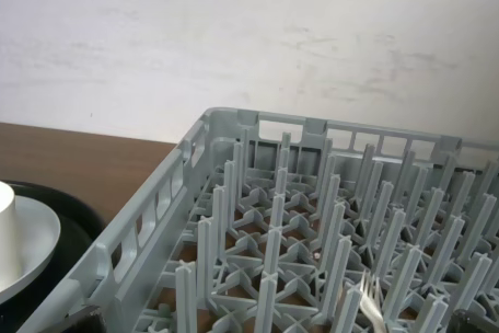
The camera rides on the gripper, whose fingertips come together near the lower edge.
### The plate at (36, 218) sideways from the fingers: how far, in m? Use signs: + is right.
-0.252

### If I wanted my jaws lined up with the fork, how far would I slide sideways, in m? Use signs: + is right.
0.081

### Need depth of the plate from the camera. Use m.
0.368

### How far forward must the end effector still travel before its fingertips draw level with the fork, in m?
0.170

